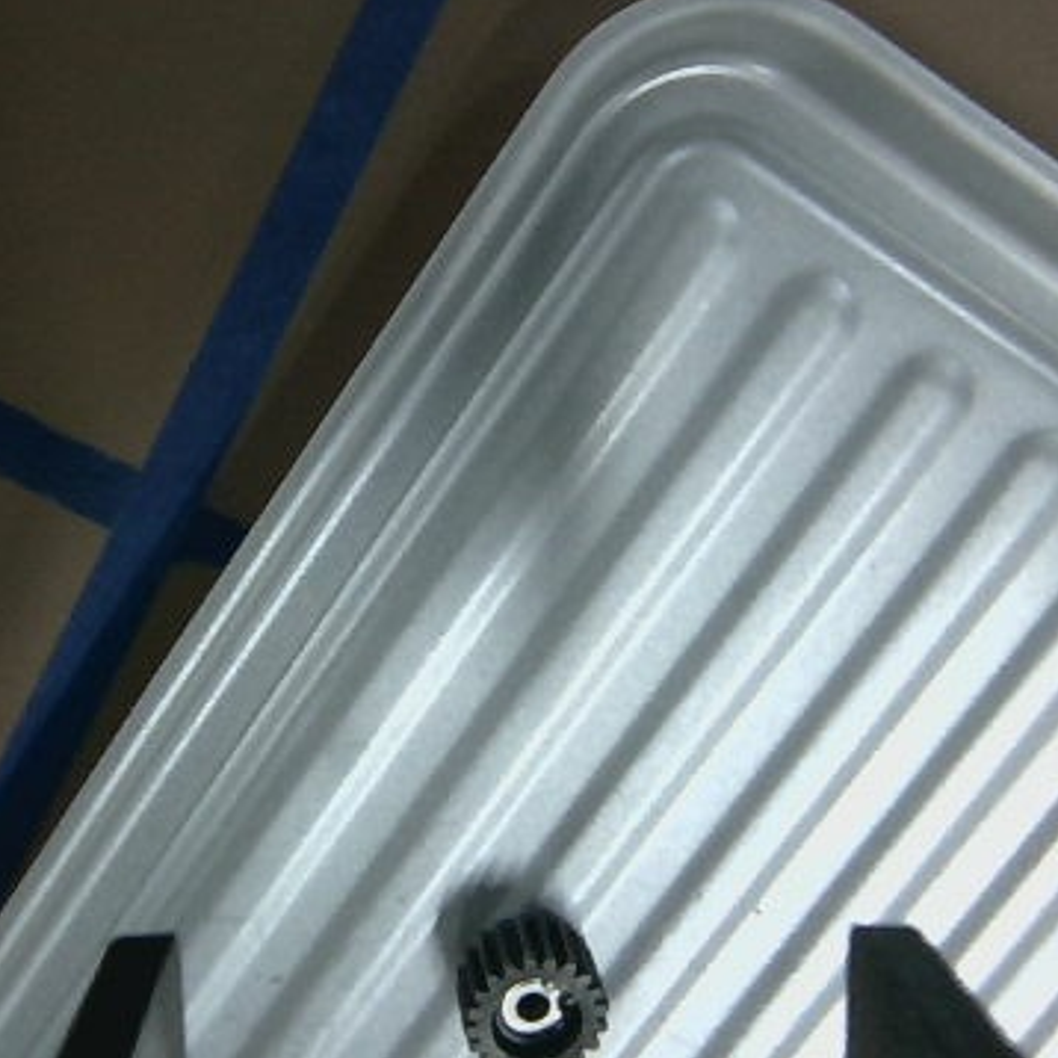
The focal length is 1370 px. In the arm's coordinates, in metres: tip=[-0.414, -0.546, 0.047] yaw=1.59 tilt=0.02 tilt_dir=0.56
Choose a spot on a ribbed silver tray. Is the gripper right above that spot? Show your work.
Ribbed silver tray: at (876, 607)
Where the gripper would land: (483, 834)
Gap right in the picture ≈ 0.057 m
Gap up in the picture ≈ 0.034 m
Picture right, in the arm's axes = (cos(yaw), sin(yaw)) = (cos(1.59), sin(1.59)) = (-0.019, 1.000)
Picture up, in the arm's axes = (-sin(yaw), cos(yaw)) = (-1.000, -0.019)
Move = gap right × picture right + gap up × picture up = 0.057 × (-0.019, 1.000) + 0.034 × (-1.000, -0.019) = (-0.035, 0.056) m
New position = tip + move = (-0.414, -0.546) + (-0.035, 0.056) = (-0.449, -0.490) m
Distance to move = √((-0.035)² + 0.056²) = 0.066 m
Lined up (within 0.02 m)? 0.066 ≥ 0.02, so no
